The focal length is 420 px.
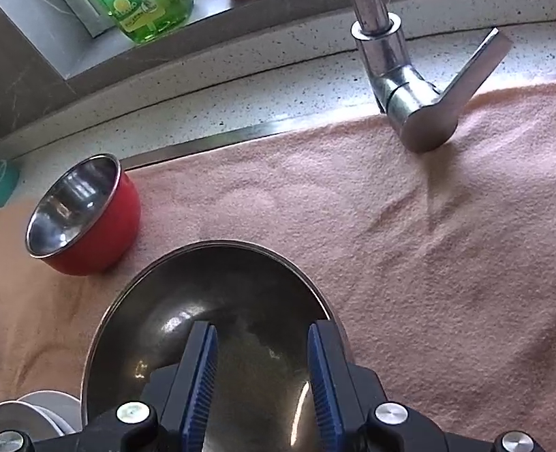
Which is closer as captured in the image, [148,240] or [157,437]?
[157,437]

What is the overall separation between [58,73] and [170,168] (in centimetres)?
30.3

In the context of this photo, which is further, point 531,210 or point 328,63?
point 328,63

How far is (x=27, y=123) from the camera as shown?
61.4 centimetres

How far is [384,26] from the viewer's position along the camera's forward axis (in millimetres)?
260

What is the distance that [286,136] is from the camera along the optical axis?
0.339 m

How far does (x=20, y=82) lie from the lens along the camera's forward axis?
534 mm

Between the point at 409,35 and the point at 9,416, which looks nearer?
the point at 9,416

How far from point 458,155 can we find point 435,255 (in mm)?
77

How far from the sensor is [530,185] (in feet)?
0.751

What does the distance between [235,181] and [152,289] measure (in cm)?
14.3

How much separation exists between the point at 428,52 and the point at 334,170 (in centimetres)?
19.7

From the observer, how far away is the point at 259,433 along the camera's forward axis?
0.652 feet

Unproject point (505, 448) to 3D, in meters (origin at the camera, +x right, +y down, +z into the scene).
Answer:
(0.044, 0.042, 0.064)

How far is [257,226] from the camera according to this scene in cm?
30.5

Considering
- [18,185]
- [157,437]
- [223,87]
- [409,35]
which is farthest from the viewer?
[18,185]

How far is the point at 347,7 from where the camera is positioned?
0.402 meters

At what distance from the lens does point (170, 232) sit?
33.7 centimetres

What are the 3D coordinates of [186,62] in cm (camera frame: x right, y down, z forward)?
(-11.0, -19.9, 47.6)

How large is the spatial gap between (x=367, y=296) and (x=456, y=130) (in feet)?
0.440

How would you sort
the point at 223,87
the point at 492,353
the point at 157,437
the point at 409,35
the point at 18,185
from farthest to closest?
the point at 18,185
the point at 223,87
the point at 409,35
the point at 492,353
the point at 157,437

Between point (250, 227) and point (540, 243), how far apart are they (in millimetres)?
198

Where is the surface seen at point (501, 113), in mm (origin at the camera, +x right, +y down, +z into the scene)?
(162, -80, 266)
